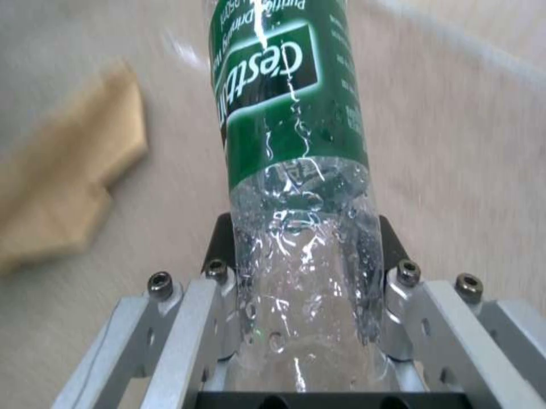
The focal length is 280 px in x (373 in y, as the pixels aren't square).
Say the depth of the spot at pixel (210, 161). -> 32.5cm
What's the z-distance of the spot at pixel (103, 172) from the camera? -> 28.8cm
quick check: the spot at pixel (423, 164) or the spot at pixel (482, 58) closer to cam? -> the spot at pixel (423, 164)
